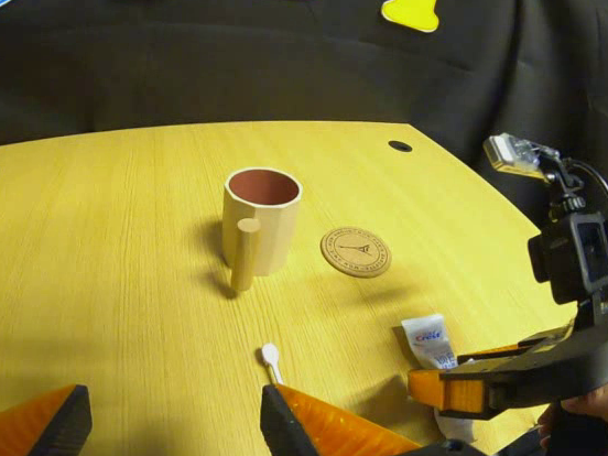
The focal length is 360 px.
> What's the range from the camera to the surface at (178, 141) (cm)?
around 60.0 cm
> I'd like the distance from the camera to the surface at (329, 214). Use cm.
around 49.7 cm
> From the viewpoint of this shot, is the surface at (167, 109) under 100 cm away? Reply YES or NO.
YES
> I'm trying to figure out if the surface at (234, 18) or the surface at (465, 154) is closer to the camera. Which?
the surface at (234, 18)
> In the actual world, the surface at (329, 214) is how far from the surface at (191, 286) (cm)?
around 23.3 cm
